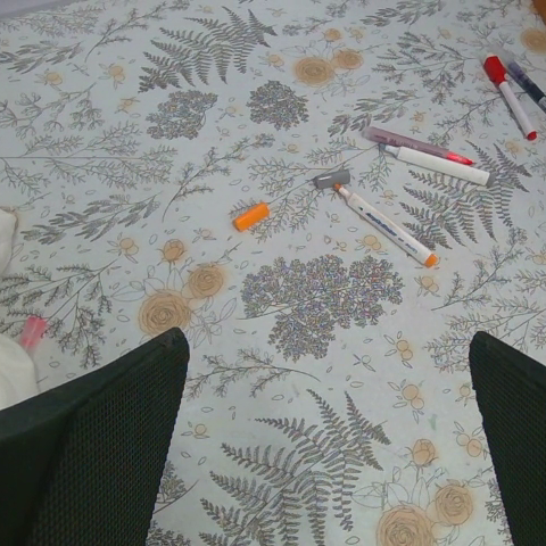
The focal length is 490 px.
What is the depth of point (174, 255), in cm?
39.9
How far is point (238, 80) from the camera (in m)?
0.483
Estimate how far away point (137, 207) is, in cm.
41.4
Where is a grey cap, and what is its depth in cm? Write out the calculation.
Pixel: (330, 179)
Endpoints: (314, 183), (349, 176)
Size in pixels = sqrt((349 - 314)^2 + (183 - 176)^2) = 36 px
True size ≈ 3.3 cm
Depth = focal length * true size / size in pixels = 490 * 3.3 / 36 = 44.9 cm
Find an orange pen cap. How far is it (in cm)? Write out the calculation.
Pixel: (256, 213)
Endpoints: (235, 227), (268, 206)
Size in pixels = sqrt((268 - 235)^2 + (227 - 206)^2) = 39 px
True size ≈ 3.3 cm
Depth = focal length * true size / size in pixels = 490 * 3.3 / 39 = 41.5 cm
